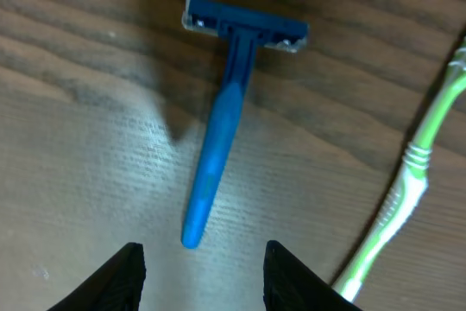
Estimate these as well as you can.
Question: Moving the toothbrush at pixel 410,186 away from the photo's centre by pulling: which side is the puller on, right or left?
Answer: right

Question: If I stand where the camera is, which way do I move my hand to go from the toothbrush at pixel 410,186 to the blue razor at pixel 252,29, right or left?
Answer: left

